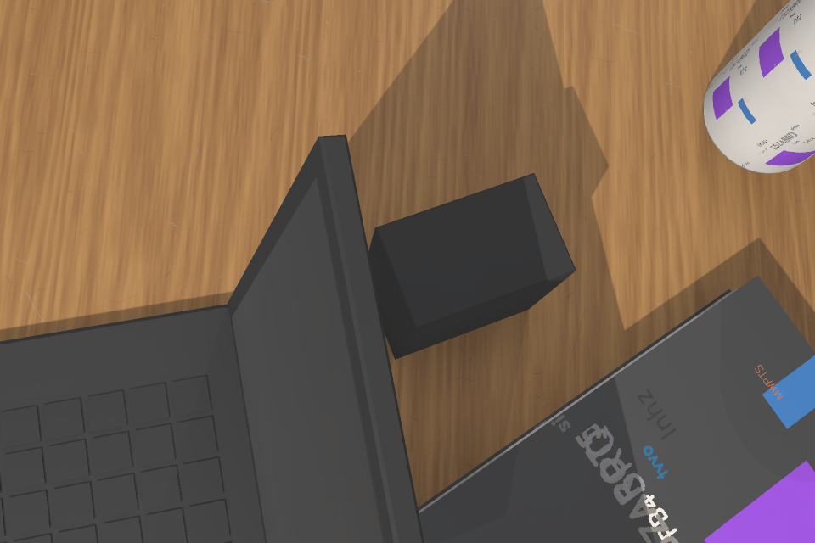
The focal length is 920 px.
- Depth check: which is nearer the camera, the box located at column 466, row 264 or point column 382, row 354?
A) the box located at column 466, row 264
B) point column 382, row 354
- B
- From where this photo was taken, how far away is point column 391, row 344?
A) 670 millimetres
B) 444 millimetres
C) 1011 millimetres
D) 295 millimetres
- B
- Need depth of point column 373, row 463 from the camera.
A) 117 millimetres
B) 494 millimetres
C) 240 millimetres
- C
